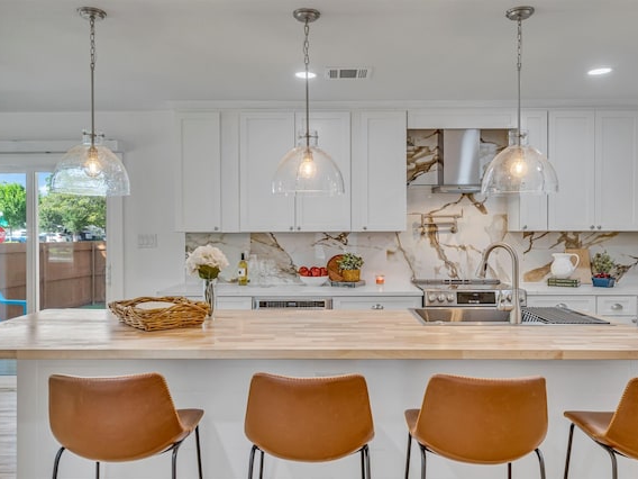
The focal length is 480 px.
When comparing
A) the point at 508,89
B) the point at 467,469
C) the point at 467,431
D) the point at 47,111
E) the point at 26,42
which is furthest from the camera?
the point at 47,111

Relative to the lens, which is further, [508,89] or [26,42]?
[508,89]

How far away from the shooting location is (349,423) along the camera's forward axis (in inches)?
65.5

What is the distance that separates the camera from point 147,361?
2177 millimetres

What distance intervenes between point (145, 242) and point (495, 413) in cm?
366

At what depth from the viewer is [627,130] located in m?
4.01

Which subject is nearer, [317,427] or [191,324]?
[317,427]

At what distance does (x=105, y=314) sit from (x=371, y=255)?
8.02ft

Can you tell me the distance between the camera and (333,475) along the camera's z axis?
7.00 feet

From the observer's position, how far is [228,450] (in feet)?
7.10

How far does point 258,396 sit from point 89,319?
125 centimetres

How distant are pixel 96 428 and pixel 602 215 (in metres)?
4.05

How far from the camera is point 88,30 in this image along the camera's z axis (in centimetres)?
270

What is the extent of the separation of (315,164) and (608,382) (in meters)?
1.66

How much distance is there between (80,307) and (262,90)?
2599 millimetres

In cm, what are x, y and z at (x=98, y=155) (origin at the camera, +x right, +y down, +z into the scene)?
(-109, -41, 241)

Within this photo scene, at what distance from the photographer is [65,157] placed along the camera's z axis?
242 cm

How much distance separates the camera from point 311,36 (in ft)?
9.02

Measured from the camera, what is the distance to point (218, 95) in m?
3.92

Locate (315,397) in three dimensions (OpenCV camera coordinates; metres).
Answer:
(-0.01, 0.53, 1.63)

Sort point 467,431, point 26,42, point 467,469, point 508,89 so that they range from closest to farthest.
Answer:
point 467,431 < point 467,469 < point 26,42 < point 508,89

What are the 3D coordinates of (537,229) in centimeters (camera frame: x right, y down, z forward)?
(187, -8, 409)
